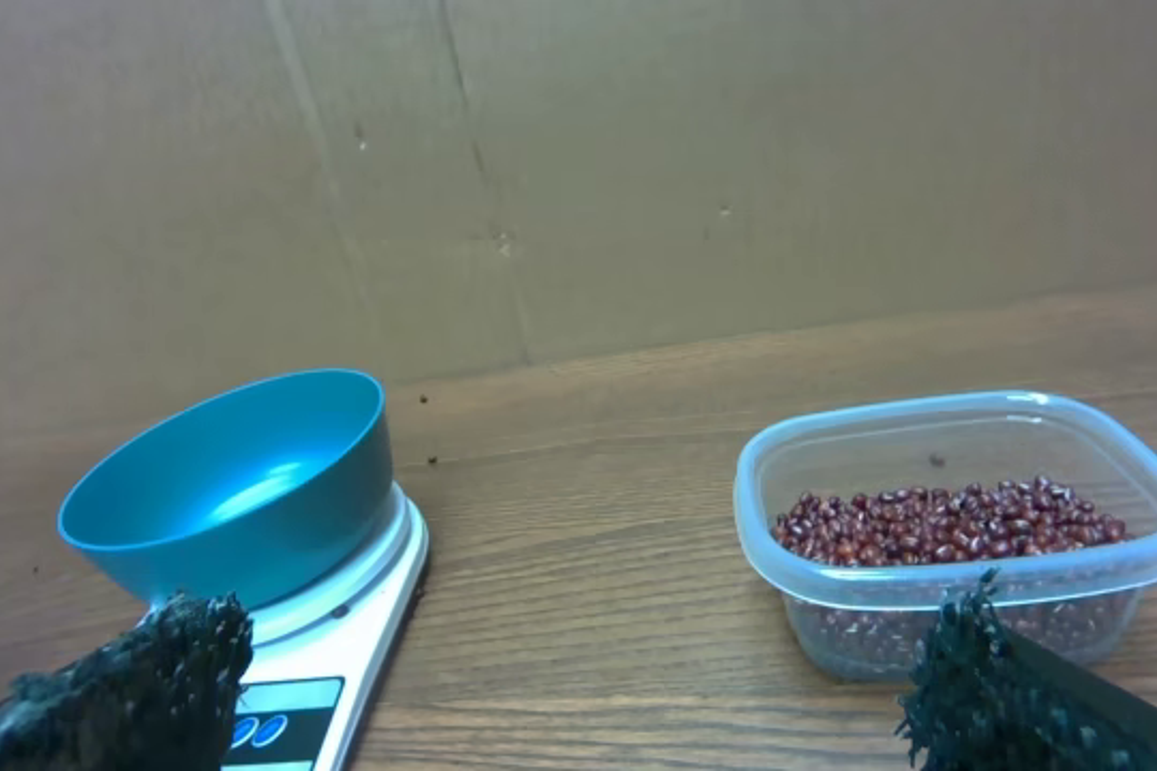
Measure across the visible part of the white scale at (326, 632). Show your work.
Actual span ≈ 6.8 cm
Edges: (262, 607), (386, 660)
Span in pixels = √((386 - 262)² + (660 - 607)²) = 135 px
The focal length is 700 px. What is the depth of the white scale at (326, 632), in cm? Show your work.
Distance = focal length · actual span / span in pixels = 700 · 6.8 / 135 = 35.3 cm
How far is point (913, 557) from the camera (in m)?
0.279
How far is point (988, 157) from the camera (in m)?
0.527
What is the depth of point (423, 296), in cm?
63.2
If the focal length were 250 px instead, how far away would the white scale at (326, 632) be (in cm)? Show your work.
Distance = focal length · actual span / span in pixels = 250 · 6.8 / 135 = 12.6 cm
